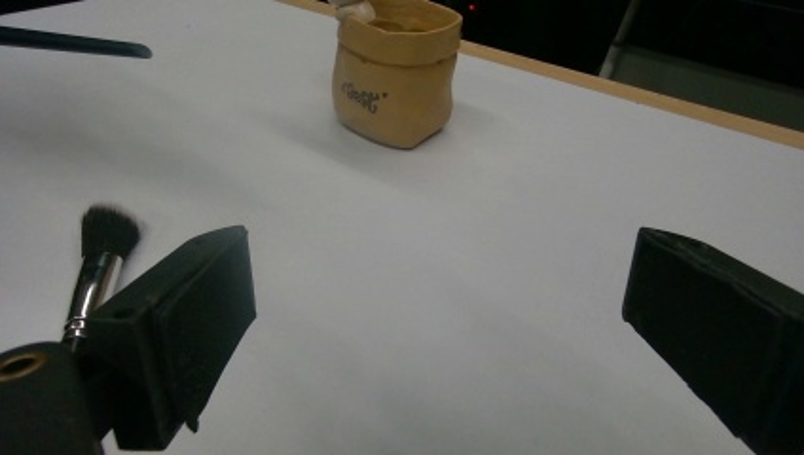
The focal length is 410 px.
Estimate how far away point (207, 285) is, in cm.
7.3
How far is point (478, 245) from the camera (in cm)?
21.5
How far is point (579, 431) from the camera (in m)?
0.15
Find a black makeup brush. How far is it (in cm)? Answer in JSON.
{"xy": [110, 230], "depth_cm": 19.4}
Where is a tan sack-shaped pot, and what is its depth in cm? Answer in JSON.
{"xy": [397, 52], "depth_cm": 23.4}
